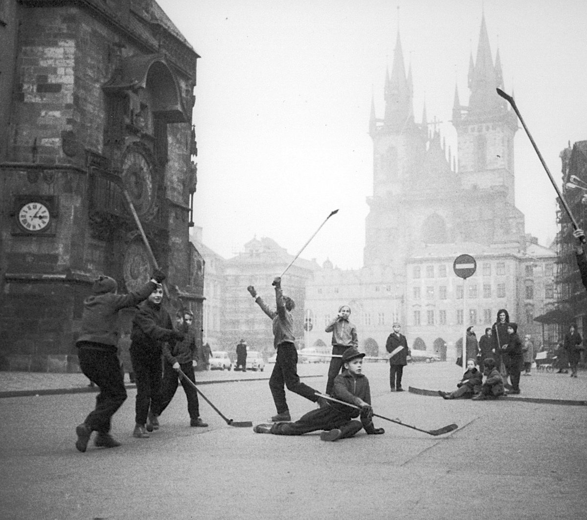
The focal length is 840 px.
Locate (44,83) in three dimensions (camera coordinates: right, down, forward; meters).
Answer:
(-6.54, -4.63, 22.11)

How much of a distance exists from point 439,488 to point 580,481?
1.26m

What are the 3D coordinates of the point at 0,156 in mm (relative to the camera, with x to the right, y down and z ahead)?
(-7609, -2691, 21875)

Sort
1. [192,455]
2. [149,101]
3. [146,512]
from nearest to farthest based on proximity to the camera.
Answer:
[146,512], [192,455], [149,101]

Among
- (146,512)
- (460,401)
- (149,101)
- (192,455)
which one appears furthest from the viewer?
(149,101)

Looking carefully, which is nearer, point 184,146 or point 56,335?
point 56,335

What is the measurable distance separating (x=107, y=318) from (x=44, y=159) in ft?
47.0

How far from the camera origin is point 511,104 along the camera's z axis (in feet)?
29.1

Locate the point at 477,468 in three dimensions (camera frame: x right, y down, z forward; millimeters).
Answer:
(1559, 1773, 7156)

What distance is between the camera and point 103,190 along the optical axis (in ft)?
74.4

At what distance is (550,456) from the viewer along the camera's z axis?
316 inches

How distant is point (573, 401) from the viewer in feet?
48.1

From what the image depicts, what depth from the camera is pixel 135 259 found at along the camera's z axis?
24.3 meters

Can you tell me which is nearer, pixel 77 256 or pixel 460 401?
pixel 460 401

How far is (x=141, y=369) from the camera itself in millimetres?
9711

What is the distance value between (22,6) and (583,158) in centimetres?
3067

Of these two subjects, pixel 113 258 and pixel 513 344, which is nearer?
pixel 513 344

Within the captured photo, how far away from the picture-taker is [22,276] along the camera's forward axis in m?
21.3

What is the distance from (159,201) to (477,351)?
10.8m

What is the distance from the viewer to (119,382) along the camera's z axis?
28.2 feet

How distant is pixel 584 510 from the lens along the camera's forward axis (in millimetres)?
5504

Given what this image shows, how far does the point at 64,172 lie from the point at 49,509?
17.3m

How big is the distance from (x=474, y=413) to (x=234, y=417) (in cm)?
375
